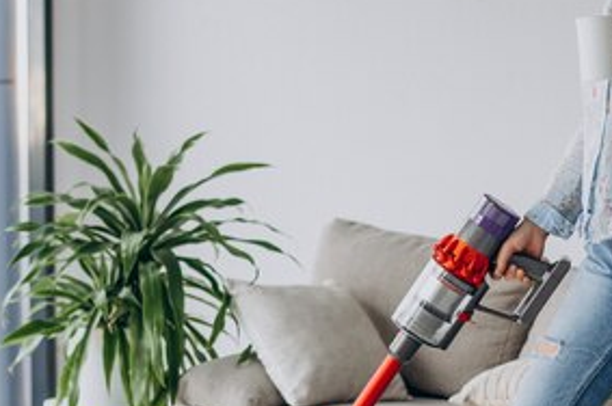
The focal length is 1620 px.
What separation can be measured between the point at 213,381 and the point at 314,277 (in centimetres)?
57

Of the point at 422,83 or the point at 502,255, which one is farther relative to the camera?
the point at 422,83

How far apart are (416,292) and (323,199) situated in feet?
10.3

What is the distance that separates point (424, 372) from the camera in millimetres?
3805

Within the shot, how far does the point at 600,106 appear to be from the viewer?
252cm

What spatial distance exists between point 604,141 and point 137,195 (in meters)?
1.65

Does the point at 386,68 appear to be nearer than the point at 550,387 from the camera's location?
No

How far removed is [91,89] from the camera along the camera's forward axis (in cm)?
602

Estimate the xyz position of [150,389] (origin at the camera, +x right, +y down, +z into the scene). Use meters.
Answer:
(-0.35, 0.42, 3.60)

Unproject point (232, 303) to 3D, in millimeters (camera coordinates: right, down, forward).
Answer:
(-167, 229, 3669)

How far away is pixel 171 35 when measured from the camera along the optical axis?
592 centimetres

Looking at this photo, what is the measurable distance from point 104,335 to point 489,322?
2.99 feet

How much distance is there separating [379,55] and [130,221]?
202 centimetres

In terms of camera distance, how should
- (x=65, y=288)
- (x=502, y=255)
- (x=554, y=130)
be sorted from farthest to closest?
(x=554, y=130) → (x=65, y=288) → (x=502, y=255)

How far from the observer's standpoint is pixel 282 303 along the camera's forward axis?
3597 millimetres

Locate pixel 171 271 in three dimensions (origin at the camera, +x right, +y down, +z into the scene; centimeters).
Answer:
(-30, 15, 366)

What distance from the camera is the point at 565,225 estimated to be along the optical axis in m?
2.63

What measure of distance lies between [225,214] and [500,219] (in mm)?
3227

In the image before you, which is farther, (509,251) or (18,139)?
(18,139)

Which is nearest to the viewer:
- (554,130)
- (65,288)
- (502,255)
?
(502,255)

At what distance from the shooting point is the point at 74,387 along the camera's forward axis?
3.62 m

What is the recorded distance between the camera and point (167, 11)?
5.93 metres

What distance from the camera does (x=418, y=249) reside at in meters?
3.94
